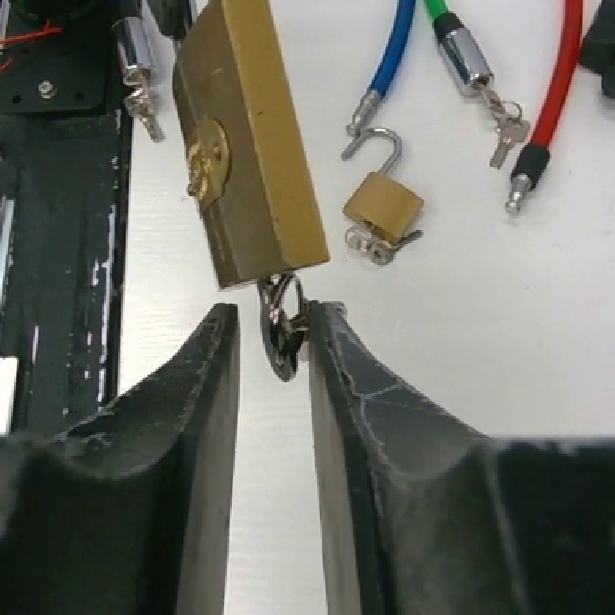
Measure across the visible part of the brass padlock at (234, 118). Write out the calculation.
True span: about 5.2 cm
Endpoints: (207, 5), (272, 275)
Span in pixels = sqrt((272 - 207)^2 + (275 - 5)^2) = 278 px
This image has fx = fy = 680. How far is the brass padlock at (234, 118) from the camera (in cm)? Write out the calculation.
Depth = focal length * true span / span in pixels = 680 * 5.2 / 278 = 12.7 cm
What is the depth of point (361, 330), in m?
0.372
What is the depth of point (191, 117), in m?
0.147
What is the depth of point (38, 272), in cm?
38.7
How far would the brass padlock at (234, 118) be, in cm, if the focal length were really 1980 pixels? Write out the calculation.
Depth = focal length * true span / span in pixels = 1980 * 5.2 / 278 = 37.0 cm
